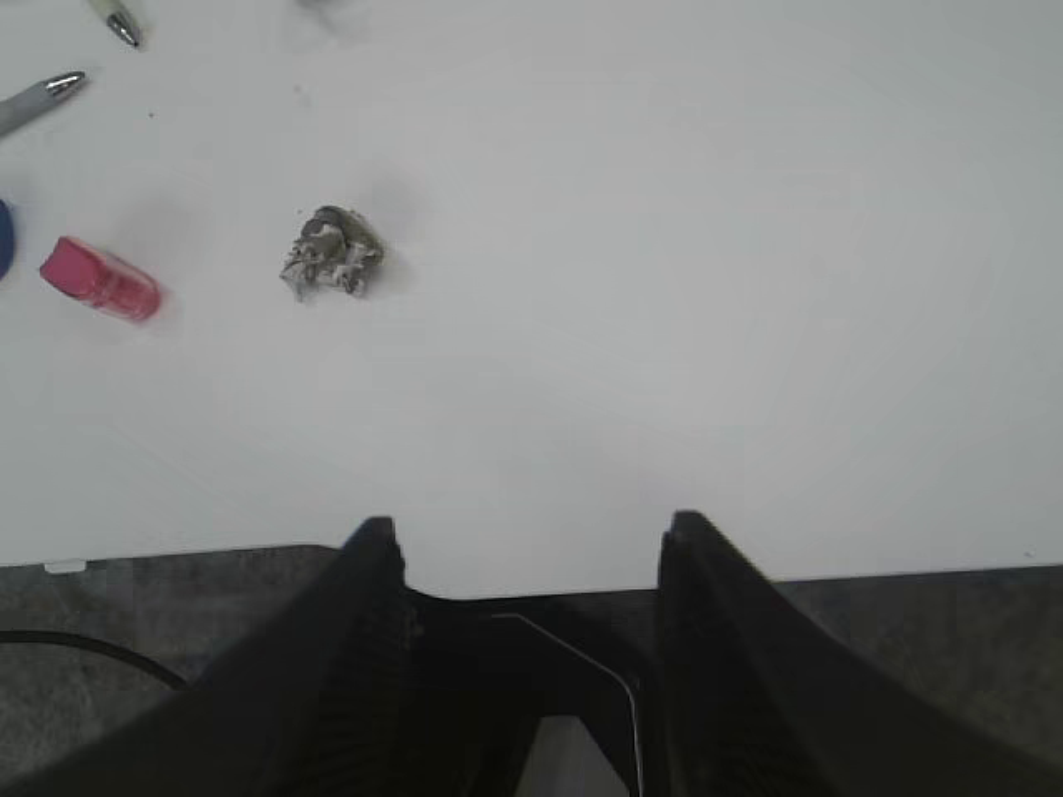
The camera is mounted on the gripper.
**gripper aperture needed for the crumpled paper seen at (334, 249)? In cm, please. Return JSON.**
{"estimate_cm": 3.4}

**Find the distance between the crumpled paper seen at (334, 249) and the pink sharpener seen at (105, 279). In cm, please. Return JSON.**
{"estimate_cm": 8.9}

